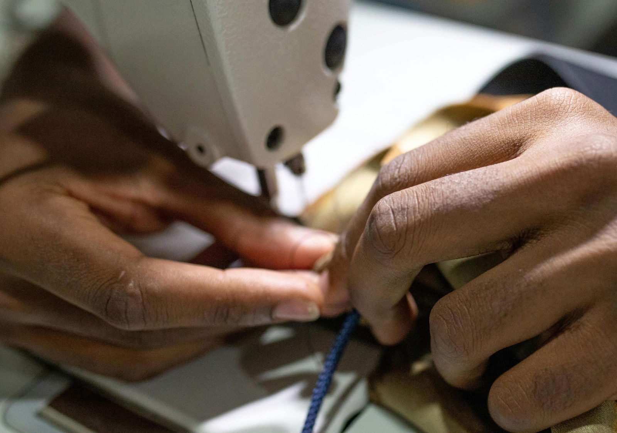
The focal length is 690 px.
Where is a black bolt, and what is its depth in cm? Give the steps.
Position in the image: (336, 47)
Opposite edges: (331, 69), (341, 25)
Size in pixels = sqrt((341 - 331)^2 + (69 - 25)^2) = 45 px
True size ≈ 1.4 cm
Distance = focal length * true size / size in pixels = 690 * 1.4 / 45 = 21.5 cm
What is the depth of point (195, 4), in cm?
18.7
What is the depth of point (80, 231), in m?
0.208
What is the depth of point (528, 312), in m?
0.167
